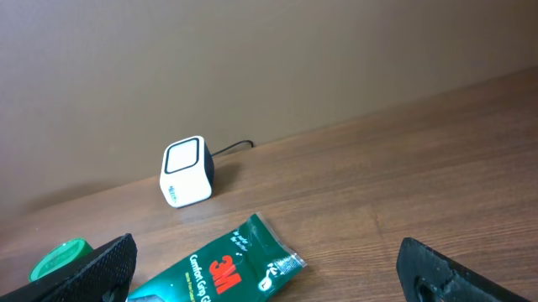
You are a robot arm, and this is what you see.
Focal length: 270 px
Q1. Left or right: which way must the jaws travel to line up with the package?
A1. left

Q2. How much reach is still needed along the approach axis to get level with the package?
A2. around 15.8 cm

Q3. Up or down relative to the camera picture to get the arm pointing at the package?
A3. down

